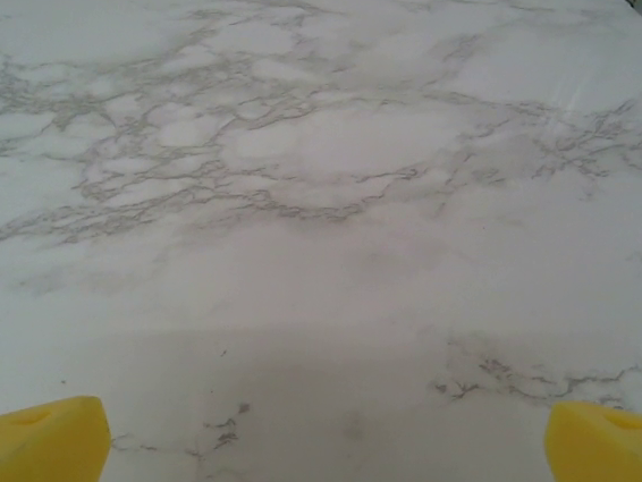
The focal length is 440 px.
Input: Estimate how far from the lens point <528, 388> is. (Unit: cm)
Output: 15.1
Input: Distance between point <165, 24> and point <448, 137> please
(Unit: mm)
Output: 214
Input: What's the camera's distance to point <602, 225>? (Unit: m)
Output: 0.196
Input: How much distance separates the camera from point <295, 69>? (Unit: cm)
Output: 27.2
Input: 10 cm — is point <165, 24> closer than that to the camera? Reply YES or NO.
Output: NO
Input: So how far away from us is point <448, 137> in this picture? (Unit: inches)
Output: 9.2
